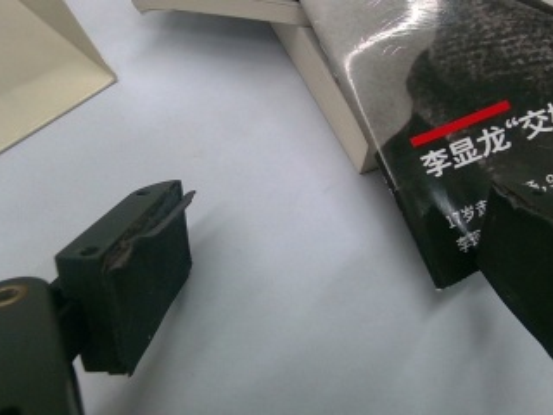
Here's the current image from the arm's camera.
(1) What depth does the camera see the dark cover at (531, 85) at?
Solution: The dark cover at (531, 85) sits about 10 centimetres away.
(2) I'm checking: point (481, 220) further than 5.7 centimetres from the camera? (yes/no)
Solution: yes
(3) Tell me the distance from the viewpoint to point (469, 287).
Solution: Close to 10 centimetres.
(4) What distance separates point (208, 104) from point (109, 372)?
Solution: I'd say 9 centimetres.
